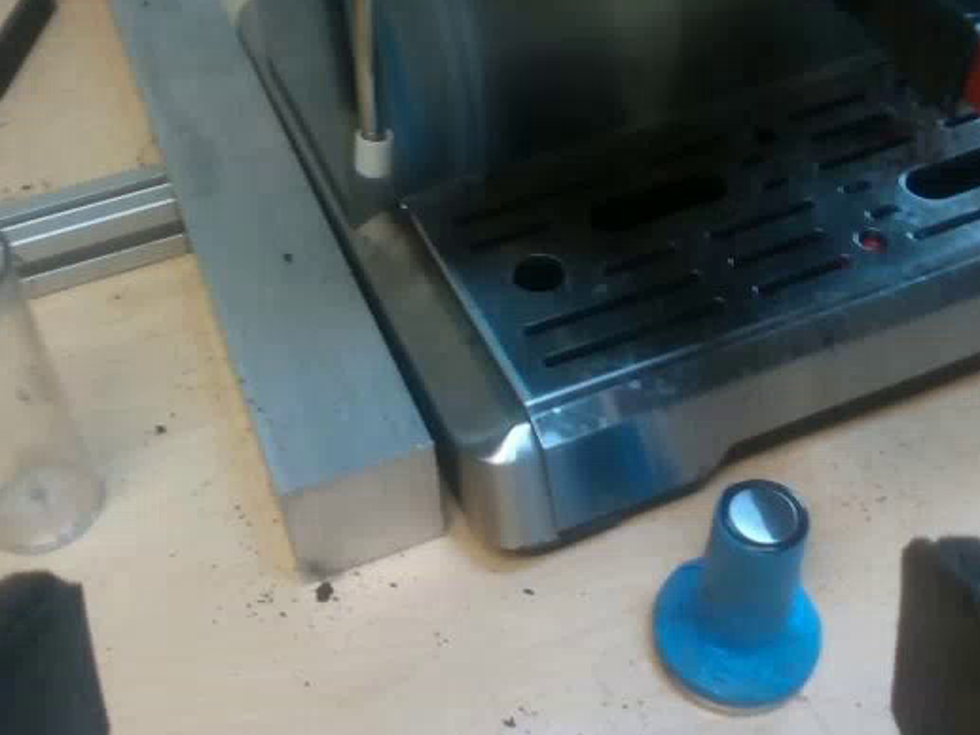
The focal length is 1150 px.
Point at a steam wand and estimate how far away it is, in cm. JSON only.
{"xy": [368, 61], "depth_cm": 38.0}
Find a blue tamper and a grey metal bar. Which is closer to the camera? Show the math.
Blue tamper: at (740, 603), depth ≈ 32.4 cm
Grey metal bar: at (260, 250), depth ≈ 42.5 cm
Depths: 32.4 < 42.5
Closer: blue tamper
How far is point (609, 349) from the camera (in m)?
0.375
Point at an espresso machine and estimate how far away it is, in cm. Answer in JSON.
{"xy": [630, 23], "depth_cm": 42.0}
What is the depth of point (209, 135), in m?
0.477
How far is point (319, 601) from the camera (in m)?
0.382
